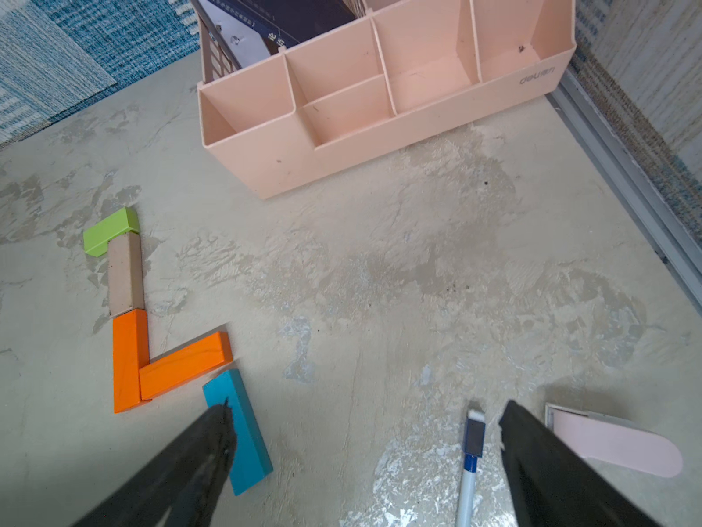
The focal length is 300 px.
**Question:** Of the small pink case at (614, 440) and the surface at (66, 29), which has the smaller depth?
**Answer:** The small pink case at (614, 440) is the nearer one.

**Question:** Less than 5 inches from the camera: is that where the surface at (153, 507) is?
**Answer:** yep

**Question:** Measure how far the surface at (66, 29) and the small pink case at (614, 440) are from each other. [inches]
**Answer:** Straight line: 29.1 inches.

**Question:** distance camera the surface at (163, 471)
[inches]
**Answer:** The depth is 2.8 inches.

